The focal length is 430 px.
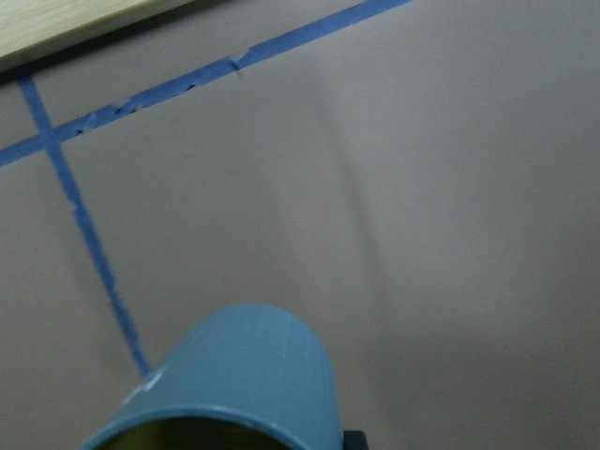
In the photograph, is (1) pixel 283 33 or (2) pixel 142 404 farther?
(1) pixel 283 33

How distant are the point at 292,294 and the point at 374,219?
0.07 metres

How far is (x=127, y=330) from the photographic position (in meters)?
0.28

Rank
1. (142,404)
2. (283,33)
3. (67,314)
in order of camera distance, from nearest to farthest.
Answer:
(142,404)
(283,33)
(67,314)

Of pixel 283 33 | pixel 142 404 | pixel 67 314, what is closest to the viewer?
pixel 142 404

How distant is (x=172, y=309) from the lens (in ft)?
0.91

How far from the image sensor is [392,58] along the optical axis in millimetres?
256

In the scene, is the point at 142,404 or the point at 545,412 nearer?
the point at 142,404

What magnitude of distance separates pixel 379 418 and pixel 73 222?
23.1cm

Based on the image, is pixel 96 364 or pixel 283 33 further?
pixel 96 364

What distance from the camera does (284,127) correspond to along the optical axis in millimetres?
263

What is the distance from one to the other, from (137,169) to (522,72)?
238 millimetres

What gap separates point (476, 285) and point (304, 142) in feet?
0.45

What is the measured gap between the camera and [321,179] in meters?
0.27

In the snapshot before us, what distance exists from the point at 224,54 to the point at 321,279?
0.15 m

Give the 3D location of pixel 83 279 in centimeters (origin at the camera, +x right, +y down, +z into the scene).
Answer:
(-13.9, 3.6, 27.8)

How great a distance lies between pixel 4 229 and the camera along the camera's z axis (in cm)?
27.8

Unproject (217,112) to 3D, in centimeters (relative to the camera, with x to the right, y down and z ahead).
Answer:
(-5.1, -6.8, 26.4)

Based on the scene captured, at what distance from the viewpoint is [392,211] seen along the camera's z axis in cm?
26.4

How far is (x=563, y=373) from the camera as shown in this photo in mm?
267

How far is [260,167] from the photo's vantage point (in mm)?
266

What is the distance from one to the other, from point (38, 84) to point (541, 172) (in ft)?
1.02

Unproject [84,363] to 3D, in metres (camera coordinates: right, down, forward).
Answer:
(-0.141, 0.091, 0.283)
